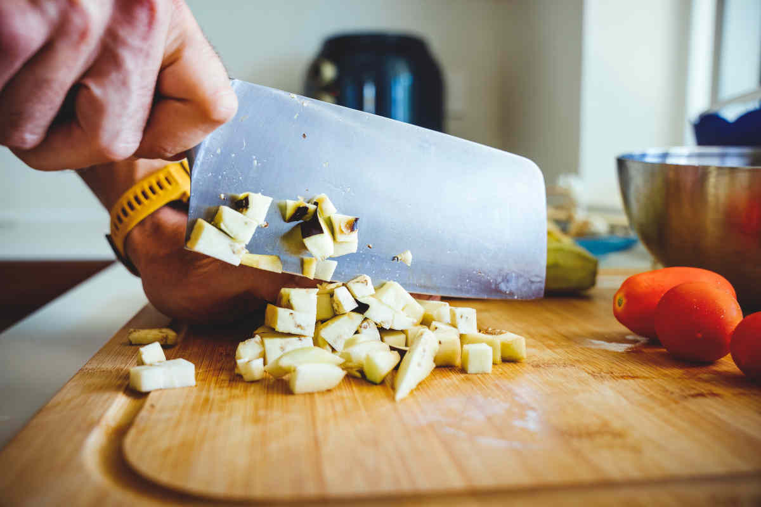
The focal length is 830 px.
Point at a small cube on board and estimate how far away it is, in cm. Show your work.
Position in the image: (163, 376)
Edge pixels: (129, 380), (195, 372)
Apparent span = √((195 - 129)² + (380 - 372)²) = 66 px
Actual span ≈ 3.0 cm
Depth = focal length · actual span / apparent span = 830 · 3.0 / 66 = 37.7 cm
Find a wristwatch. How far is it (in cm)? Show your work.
Position in the image: (147, 205)
Edge pixels: (110, 244), (185, 160)
Apparent span = √((185 - 110)² + (244 - 160)²) = 113 px
Actual span ≈ 6.5 cm
Depth = focal length · actual span / apparent span = 830 · 6.5 / 113 = 47.7 cm
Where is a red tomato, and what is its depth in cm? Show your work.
Position in the image: (697, 321)
Edge pixels: (655, 323), (742, 319)
Apparent span = √((742 - 655)² + (323 - 319)²) = 87 px
Actual span ≈ 4.3 cm
Depth = focal length · actual span / apparent span = 830 · 4.3 / 87 = 41.0 cm
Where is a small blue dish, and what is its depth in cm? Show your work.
Position in the image: (606, 244)
Edge pixels: (579, 244), (636, 243)
Apparent span = √((636 - 579)² + (244 - 243)²) = 57 px
Actual span ≈ 4.9 cm
Depth = focal length · actual span / apparent span = 830 · 4.9 / 57 = 71.4 cm
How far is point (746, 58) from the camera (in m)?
0.871
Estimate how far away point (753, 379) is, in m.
0.393
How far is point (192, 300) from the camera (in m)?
0.465
